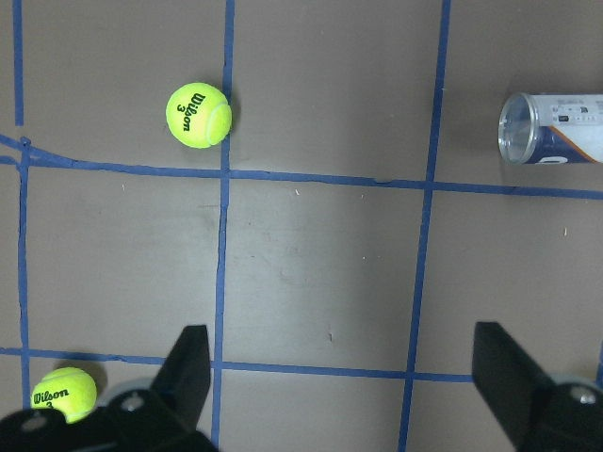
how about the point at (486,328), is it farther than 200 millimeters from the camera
No
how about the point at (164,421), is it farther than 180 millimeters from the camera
No
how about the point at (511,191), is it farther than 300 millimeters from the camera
Yes
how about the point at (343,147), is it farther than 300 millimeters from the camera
Yes
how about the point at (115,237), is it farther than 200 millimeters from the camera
Yes
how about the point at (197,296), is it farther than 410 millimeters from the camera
Yes
